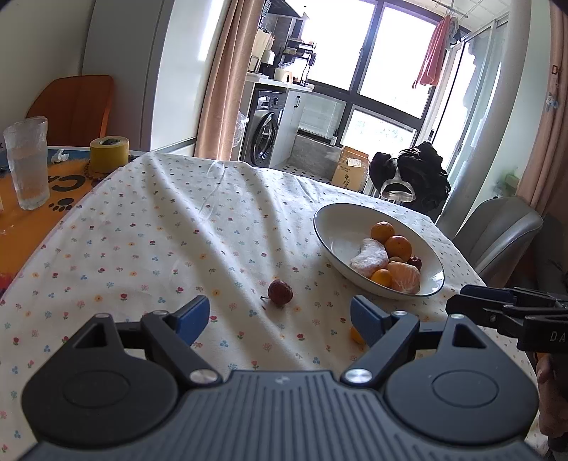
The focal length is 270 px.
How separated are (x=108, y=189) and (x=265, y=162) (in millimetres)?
1957

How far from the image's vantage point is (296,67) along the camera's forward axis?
241.4cm

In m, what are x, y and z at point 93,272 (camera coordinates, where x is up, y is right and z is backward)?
(-0.038, -0.193, -0.221)

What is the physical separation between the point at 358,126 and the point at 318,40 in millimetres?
1109

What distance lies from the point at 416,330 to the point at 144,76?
3.468ft

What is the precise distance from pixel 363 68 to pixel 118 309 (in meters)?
2.96

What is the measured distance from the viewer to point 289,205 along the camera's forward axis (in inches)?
17.77

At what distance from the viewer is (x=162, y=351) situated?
6.9 centimetres

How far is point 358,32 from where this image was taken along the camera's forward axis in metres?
2.12

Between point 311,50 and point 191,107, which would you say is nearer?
point 191,107

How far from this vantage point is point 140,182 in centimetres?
38.6

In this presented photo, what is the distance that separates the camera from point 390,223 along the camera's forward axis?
42.7 centimetres

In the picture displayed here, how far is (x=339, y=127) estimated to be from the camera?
2.73 m

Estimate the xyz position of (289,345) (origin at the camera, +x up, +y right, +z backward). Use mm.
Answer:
(-99, 8, -226)

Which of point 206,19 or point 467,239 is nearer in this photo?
point 206,19

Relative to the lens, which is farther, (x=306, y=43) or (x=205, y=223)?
(x=306, y=43)

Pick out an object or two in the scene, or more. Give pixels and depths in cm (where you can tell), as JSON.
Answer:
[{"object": "flowered tablecloth", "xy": [170, 227], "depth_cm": 31.8}, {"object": "small dark red fruit", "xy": [279, 292], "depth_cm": 25.6}, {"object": "small orange fruit", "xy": [356, 335]}, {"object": "white bowl", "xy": [330, 216], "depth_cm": 39.1}]

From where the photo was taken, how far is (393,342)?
75mm
